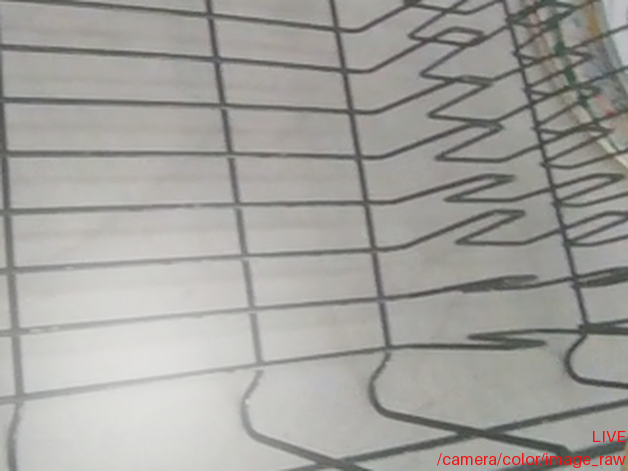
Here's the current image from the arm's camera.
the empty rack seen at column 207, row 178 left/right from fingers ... left: 0.5 in
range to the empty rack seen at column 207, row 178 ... 15.6 in
